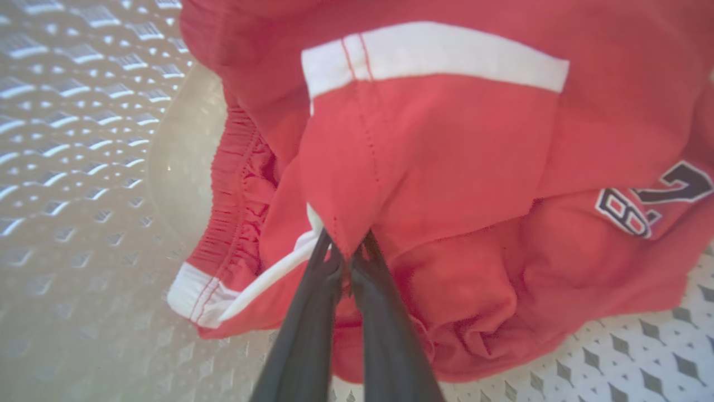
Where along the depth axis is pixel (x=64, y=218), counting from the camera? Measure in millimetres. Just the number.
109

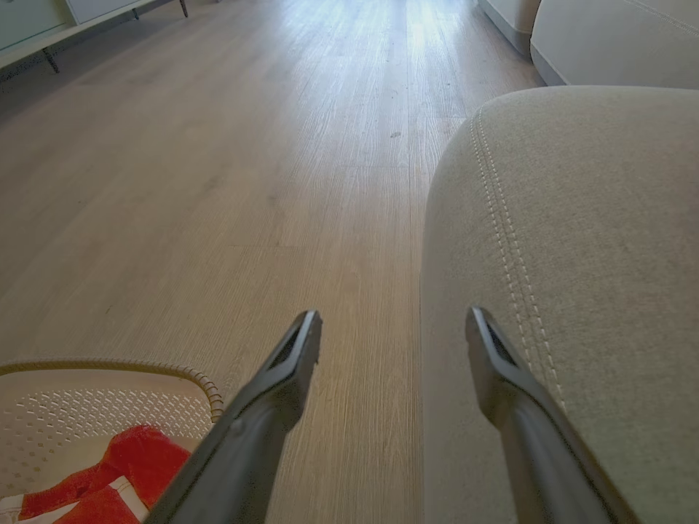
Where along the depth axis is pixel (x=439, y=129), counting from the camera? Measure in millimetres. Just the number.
1004

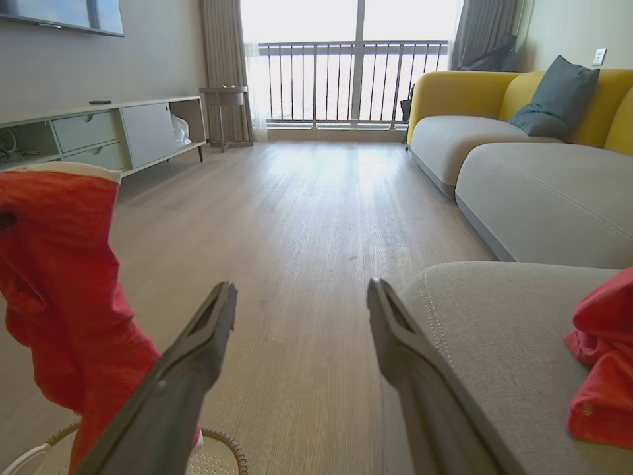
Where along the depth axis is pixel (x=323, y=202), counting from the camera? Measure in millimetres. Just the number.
1742

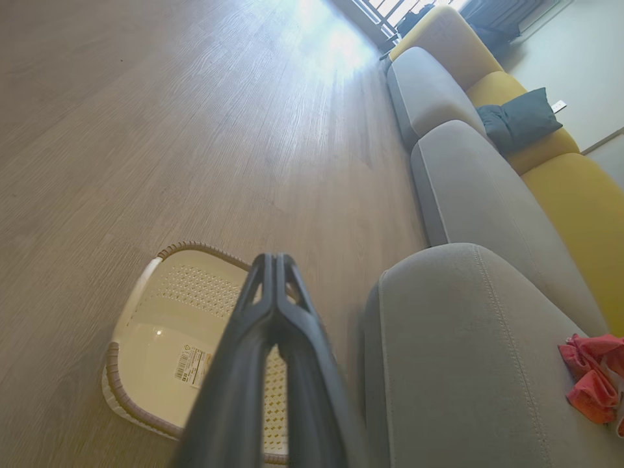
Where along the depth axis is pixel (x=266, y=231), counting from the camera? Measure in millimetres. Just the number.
783

